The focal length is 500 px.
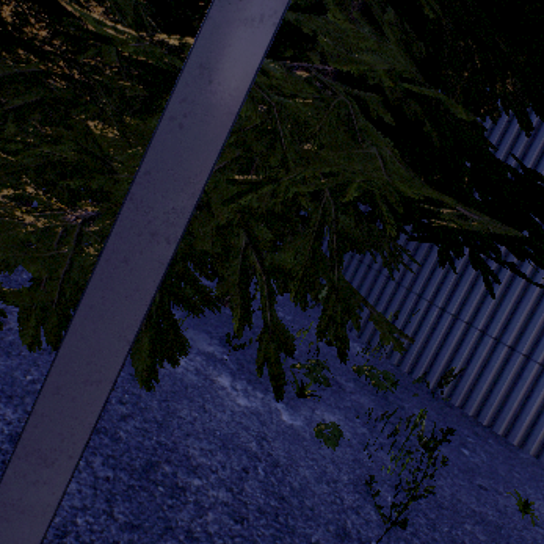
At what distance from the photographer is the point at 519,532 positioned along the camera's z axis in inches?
159

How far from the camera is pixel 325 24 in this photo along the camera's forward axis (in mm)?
4536

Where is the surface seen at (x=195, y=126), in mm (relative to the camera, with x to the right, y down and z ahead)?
(-199, -387, 1288)

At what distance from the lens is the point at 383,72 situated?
287 cm

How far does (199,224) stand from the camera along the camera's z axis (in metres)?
4.00

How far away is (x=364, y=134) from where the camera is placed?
4277mm

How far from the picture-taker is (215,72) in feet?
4.12

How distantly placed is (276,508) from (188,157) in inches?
92.7

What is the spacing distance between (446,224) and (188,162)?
5.94 feet

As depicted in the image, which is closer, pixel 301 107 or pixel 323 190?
pixel 301 107

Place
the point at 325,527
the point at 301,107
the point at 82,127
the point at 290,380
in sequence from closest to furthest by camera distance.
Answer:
the point at 325,527 < the point at 301,107 < the point at 82,127 < the point at 290,380

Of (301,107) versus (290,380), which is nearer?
(301,107)

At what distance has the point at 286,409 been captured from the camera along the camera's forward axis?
4.19 m

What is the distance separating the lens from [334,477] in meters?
3.58

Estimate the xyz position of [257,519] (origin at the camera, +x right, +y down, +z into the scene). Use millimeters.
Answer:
(-68, 1306, 2837)

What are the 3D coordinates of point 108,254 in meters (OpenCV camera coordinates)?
(-0.43, -0.05, 1.36)

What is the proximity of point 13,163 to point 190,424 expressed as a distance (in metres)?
2.34

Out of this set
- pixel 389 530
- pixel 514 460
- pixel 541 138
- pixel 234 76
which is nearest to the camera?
pixel 234 76

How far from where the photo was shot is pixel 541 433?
5.88m

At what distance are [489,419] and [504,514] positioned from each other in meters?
2.13

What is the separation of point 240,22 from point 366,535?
297 cm

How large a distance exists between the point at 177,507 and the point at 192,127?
81.7 inches
